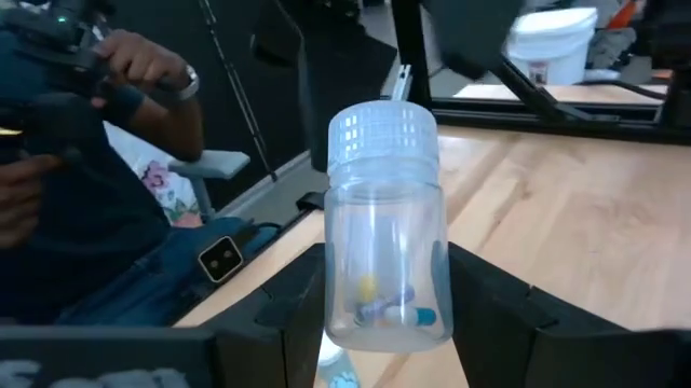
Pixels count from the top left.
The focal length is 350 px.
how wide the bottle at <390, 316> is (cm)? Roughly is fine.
3 centimeters
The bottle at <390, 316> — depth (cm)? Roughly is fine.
8 centimeters
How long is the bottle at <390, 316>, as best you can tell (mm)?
67 millimeters
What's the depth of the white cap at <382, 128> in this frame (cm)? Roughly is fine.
10 centimeters
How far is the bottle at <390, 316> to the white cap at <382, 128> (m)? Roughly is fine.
0.05 meters
